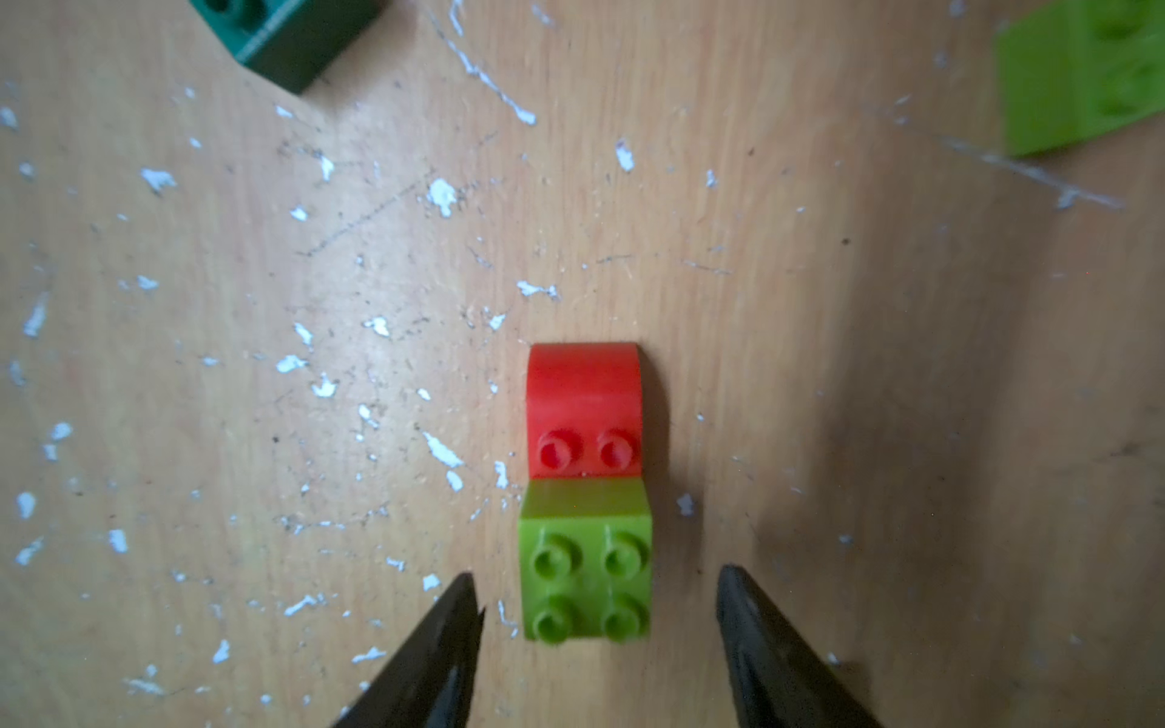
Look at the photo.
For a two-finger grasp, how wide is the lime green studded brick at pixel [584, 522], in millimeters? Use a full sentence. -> For the lime green studded brick at pixel [584, 522], the width is 31mm.
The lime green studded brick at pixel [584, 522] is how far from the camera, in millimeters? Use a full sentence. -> From where the picture was taken, the lime green studded brick at pixel [584, 522] is about 94mm away.
